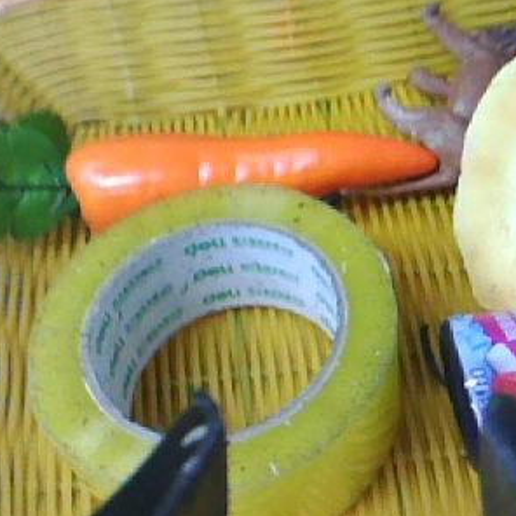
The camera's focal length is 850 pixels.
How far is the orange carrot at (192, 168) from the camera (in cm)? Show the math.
Actual size ≈ 12.2 cm
Edge pixels: (74, 188), (389, 137)
Size in pixels = sqrt((389 - 74)^2 + (188 - 137)^2) = 319 px
Distance from the camera = focal length * actual size / size in pixels = 850 * 12.2 / 319 = 32.5 cm
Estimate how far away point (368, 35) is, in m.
0.381
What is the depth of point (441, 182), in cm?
33.8
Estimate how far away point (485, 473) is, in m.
0.102
